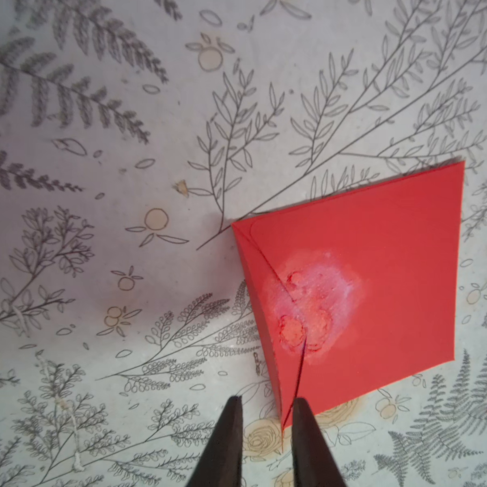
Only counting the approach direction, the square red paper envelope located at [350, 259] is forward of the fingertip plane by 4.7 cm.
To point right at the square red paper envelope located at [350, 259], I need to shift 3.5 cm to the right and 2.9 cm up.
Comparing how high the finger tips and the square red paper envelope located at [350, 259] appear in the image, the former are lower.
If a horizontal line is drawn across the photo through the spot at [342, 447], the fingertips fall above it.
